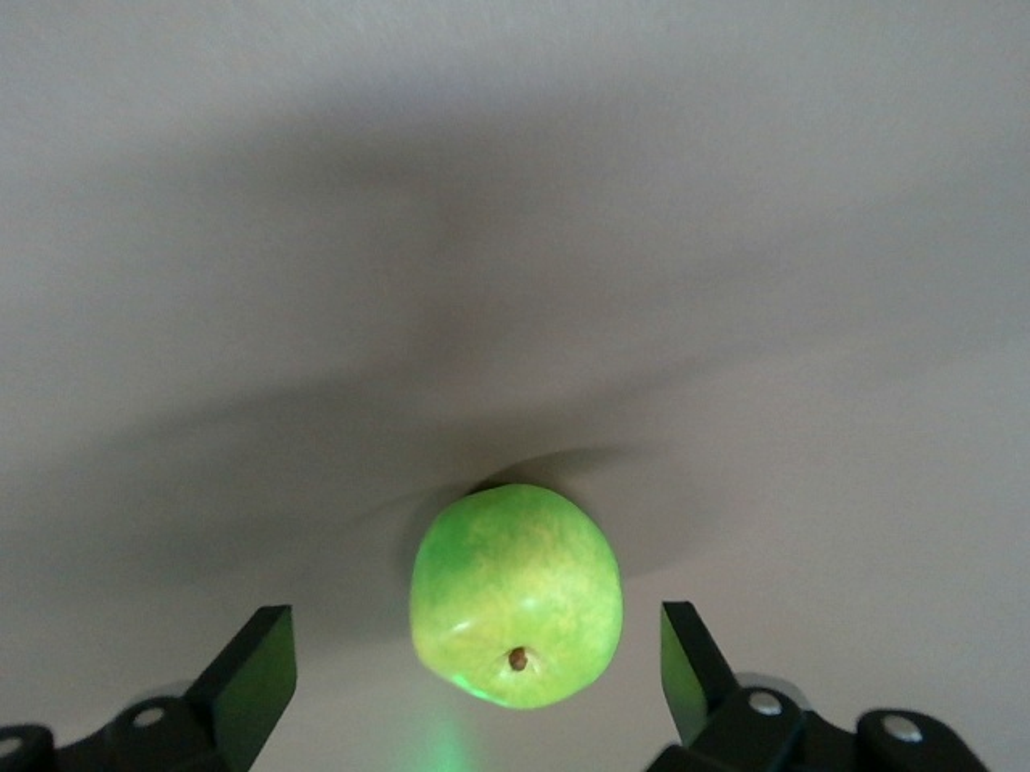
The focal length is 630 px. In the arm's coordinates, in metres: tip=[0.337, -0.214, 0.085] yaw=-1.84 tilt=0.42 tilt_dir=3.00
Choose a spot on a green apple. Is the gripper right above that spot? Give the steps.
Green apple: pixel (517, 591)
Where the gripper would land: (474, 418)
Error right in the image ≈ 0.012 m
Error up in the image ≈ -0.036 m
Image right, in the arm's axes = (cos(yaw), sin(yaw)) = (cos(-1.84), sin(-1.84)) = (-0.266, -0.964)
Image up, in the arm's axes = (-sin(yaw), cos(yaw)) = (0.964, -0.266)
Move = error right × image right + error up × image up = 0.012 × (-0.266, -0.964) + (-0.036) × (0.964, -0.266) = (-0.038, -0.002) m
Target = tip + move = (0.337, -0.214) + (-0.038, -0.002) = (0.299, -0.216) m
Length of the move = √((-0.038)² + (-0.002)²) = 0.038 m
Lined up (within 0.02 m)? 0.038 ≥ 0.02, so no
